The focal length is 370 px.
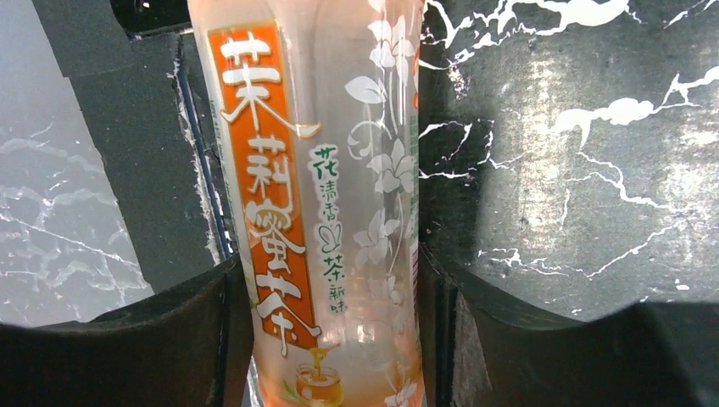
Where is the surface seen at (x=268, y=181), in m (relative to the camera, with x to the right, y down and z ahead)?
(-0.023, -0.007, 0.092)

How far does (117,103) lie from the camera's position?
16.4 centimetres

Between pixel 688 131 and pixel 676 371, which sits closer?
pixel 676 371

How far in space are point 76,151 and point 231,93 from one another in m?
0.140

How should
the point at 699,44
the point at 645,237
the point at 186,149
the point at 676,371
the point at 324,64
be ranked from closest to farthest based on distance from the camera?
the point at 676,371
the point at 324,64
the point at 699,44
the point at 645,237
the point at 186,149

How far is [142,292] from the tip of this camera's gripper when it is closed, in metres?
0.126

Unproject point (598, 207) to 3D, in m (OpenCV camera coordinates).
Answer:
(0.086, 0.000, 0.132)

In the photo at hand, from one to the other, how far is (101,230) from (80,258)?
28mm

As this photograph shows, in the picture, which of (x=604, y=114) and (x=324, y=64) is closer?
(x=324, y=64)

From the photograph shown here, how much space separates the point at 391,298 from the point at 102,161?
16.0 cm

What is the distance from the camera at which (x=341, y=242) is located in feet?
0.313

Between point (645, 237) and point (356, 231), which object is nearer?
point (356, 231)

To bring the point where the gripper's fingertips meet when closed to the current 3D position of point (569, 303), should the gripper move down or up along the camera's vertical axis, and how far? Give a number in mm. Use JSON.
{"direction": "down", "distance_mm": 22}

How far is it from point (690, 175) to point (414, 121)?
0.099m

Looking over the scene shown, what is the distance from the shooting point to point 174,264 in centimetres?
18.7

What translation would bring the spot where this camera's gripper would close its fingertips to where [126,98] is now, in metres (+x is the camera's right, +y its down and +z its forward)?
(-0.095, -0.065, 0.013)

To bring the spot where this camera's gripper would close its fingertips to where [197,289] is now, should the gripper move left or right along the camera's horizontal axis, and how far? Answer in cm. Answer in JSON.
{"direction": "left", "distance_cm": 3.3}

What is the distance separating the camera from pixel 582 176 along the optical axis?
0.130 metres

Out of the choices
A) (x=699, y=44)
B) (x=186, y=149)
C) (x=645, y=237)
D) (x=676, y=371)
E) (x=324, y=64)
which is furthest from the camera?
(x=186, y=149)

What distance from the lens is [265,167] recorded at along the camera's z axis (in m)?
0.091

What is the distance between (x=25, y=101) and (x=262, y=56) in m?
0.168

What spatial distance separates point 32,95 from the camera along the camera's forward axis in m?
0.174

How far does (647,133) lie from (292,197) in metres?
0.118

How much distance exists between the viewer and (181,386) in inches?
2.96

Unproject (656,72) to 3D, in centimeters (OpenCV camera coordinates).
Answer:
(9.4, -4.2, 11.5)

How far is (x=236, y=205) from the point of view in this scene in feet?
0.326

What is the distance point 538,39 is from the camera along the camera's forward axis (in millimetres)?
119
